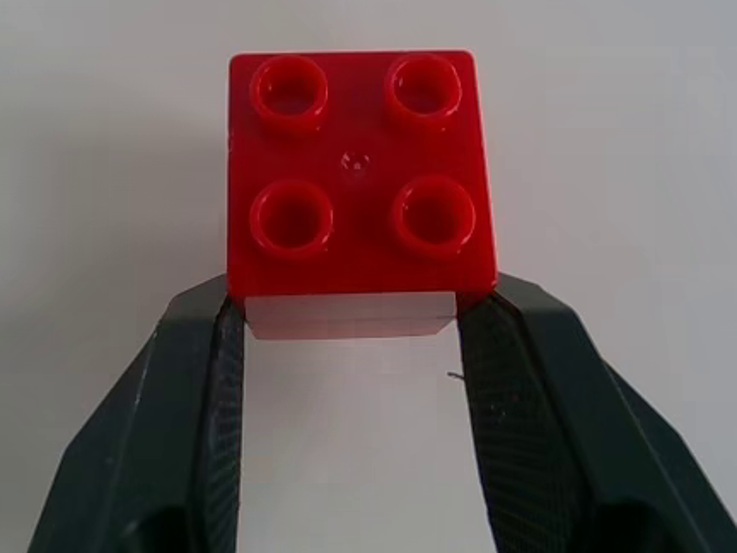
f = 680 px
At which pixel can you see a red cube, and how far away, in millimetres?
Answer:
<357, 168>, 85 millimetres
